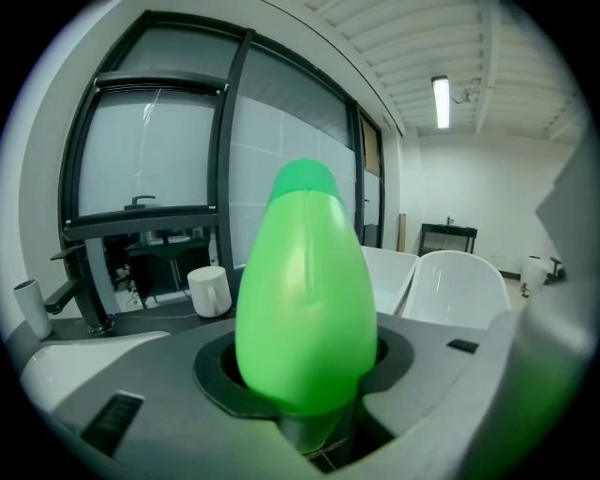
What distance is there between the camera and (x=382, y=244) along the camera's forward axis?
2418mm

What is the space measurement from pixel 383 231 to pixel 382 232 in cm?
4.4

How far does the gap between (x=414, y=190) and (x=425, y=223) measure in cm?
69.6

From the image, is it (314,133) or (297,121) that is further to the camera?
(314,133)

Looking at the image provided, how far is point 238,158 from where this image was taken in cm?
78.7

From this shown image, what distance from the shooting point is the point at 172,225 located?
54.7cm

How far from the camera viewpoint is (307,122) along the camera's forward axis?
1.10m

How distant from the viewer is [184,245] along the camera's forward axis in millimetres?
656

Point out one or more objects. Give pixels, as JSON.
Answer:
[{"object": "bottle", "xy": [305, 291]}]

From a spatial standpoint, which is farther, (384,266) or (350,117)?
(350,117)

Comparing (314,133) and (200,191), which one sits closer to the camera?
(200,191)

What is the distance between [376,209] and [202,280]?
2496mm

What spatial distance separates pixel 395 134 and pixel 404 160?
66.7 cm

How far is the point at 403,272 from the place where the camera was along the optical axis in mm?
1251

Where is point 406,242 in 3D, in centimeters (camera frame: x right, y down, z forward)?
(221.5, 10.7, 260.5)

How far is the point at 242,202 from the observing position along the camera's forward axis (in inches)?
33.64

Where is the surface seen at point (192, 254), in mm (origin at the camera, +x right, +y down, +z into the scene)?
(-624, 99, 693)

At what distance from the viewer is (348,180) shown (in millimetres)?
1595
